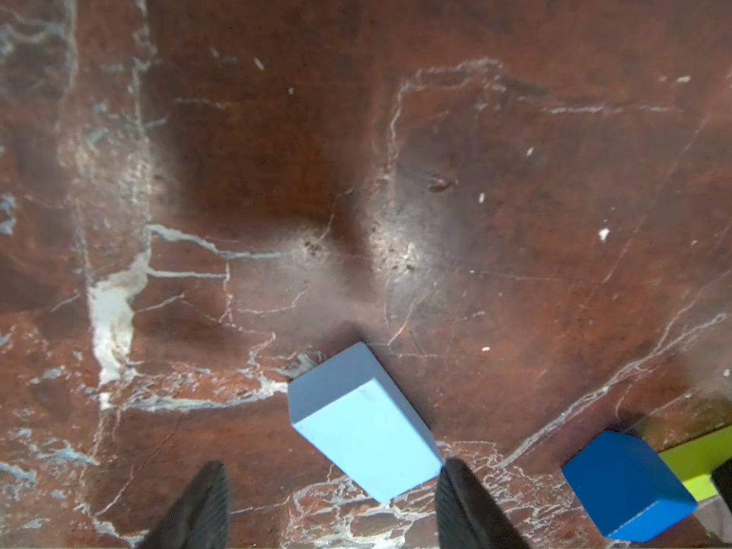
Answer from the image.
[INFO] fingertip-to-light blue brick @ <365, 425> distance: 1 inch
